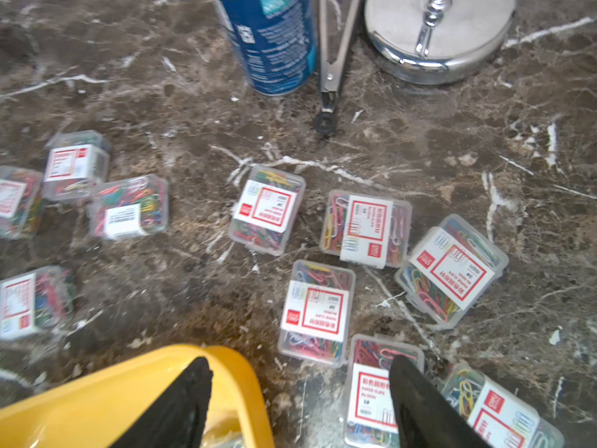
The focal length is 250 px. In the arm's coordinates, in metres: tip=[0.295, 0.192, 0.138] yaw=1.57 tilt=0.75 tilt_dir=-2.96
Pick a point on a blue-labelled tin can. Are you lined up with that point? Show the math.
Blue-labelled tin can: at (269, 27)
Where the gripper would land if lowered vertically: (323, 335)
Gap right in the image ≈ -0.035 m
Gap up in the image ≈ 0.222 m
Image right, in the arm's axes = (cos(yaw), sin(yaw)) = (cos(1.57), sin(1.57)) = (0.001, 1.000)
Image up, in the arm's axes = (-sin(yaw), cos(yaw)) = (-1.000, 0.001)
Move = gap right × image right + gap up × image up = -0.035 × (0.001, 1.000) + 0.222 × (-1.000, 0.001) = (-0.222, -0.035) m
New position = tip + move = (0.295, 0.192) + (-0.222, -0.035) = (0.073, 0.157) m
Length of the move = √((-0.222)² + (-0.035)²) = 0.225 m
Lined up (within 0.02 m)? 0.225 ≥ 0.02, so no
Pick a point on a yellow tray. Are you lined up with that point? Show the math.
Yellow tray: at (76, 418)
Where the gripper would land if lowered vertically: (323, 335)
Gap right in the image ≈ -0.226 m
Gap up in the image ≈ -0.073 m
Image right, in the arm's axes = (cos(yaw), sin(yaw)) = (cos(1.57), sin(1.57)) = (0.001, 1.000)
Image up, in the arm's axes = (-sin(yaw), cos(yaw)) = (-1.000, 0.001)
Move = gap right × image right + gap up × image up = -0.226 × (0.001, 1.000) + (-0.073) × (-1.000, 0.001) = (0.073, -0.226) m
New position = tip + move = (0.295, 0.192) + (0.073, -0.226) = (0.368, -0.034) m
Length of the move = √(0.073² + (-0.226)²) = 0.237 m
Lined up (within 0.02 m)? 0.237 ≥ 0.02, so no
